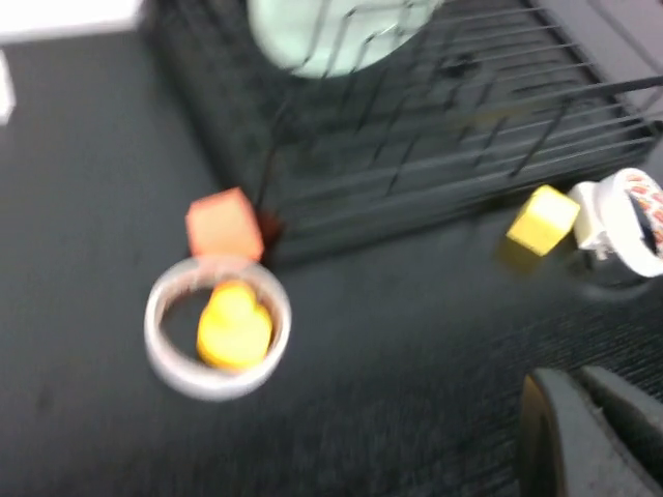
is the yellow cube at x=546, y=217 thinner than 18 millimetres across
No.
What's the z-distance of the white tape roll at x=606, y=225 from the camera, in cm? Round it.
About 53 centimetres.
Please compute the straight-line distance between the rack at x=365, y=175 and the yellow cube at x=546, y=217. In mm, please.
About 151 millimetres.
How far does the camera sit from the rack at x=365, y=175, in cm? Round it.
About 51 centimetres.
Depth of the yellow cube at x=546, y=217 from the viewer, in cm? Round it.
About 51 centimetres.
